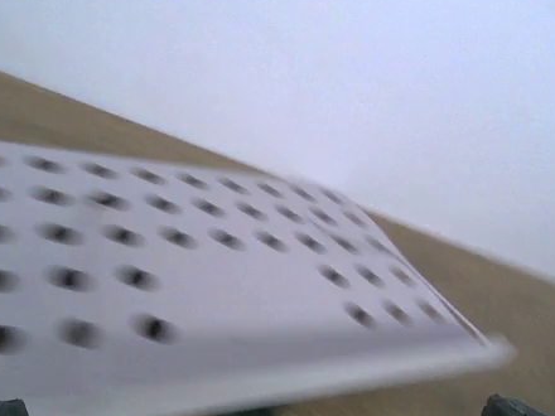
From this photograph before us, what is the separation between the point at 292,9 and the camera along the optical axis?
0.430 metres

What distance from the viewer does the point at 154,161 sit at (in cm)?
46.4

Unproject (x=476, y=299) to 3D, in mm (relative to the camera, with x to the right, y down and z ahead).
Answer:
(240, 111, 601)

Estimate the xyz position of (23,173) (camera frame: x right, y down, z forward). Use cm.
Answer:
(-19.4, -2.7, 37.0)

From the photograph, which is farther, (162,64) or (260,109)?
(260,109)

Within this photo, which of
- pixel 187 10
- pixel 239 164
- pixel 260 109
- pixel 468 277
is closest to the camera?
pixel 187 10

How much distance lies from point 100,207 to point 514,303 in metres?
0.528

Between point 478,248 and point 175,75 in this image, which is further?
point 478,248

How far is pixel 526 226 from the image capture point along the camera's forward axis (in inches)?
25.37

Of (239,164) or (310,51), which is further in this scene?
(239,164)

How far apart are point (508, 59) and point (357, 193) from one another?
0.662 ft

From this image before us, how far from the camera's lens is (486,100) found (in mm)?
507

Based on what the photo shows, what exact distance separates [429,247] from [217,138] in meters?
0.298

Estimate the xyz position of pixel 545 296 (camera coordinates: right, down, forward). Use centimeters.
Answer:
(37.3, 12.5, 69.6)

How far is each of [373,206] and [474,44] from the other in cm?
20.9

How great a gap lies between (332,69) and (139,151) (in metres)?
0.196

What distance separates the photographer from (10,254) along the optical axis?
299mm

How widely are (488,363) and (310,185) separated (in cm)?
27.4

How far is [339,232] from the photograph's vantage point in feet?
1.640

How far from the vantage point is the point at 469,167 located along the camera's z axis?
0.568 m

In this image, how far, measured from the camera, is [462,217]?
0.625 metres

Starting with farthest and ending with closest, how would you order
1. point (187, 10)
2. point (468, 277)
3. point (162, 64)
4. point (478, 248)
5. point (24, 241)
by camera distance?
point (478, 248) → point (468, 277) → point (162, 64) → point (187, 10) → point (24, 241)

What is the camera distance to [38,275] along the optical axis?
0.293 metres
